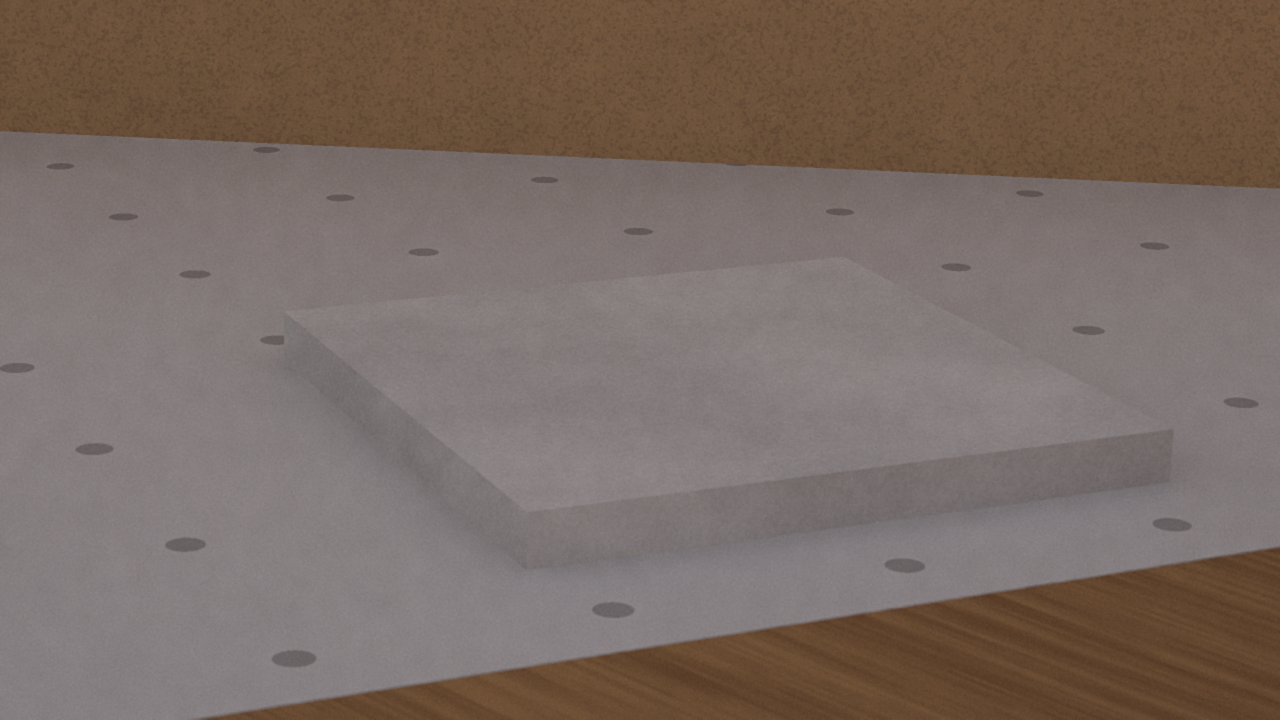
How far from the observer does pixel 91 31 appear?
0.614m

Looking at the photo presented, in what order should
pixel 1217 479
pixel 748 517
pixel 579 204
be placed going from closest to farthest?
pixel 748 517 → pixel 1217 479 → pixel 579 204

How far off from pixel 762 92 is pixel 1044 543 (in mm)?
213

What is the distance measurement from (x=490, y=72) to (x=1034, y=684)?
10.74 inches

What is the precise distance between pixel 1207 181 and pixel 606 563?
24.2 centimetres

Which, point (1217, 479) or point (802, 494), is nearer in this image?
point (802, 494)

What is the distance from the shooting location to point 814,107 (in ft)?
1.987

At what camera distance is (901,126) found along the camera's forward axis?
1.985 ft

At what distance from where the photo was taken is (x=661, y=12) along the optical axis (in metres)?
0.603

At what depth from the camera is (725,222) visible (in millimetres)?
566

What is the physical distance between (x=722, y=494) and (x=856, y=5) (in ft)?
0.706

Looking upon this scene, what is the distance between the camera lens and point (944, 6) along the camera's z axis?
59.8 centimetres

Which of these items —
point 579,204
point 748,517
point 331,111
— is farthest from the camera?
point 331,111

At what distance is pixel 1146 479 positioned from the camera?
432mm

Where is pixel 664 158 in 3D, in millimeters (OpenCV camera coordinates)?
(5, -39, 611)

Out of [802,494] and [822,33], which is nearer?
[802,494]

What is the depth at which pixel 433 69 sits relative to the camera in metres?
0.610

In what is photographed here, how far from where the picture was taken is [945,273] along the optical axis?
1.760 ft

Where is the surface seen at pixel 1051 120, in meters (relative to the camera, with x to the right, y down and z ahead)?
(0.079, -0.046, 0.602)

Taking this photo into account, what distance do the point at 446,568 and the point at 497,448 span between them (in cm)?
2.6

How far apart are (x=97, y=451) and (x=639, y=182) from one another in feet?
0.596

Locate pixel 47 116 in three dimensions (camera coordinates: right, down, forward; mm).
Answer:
(-117, -48, 620)
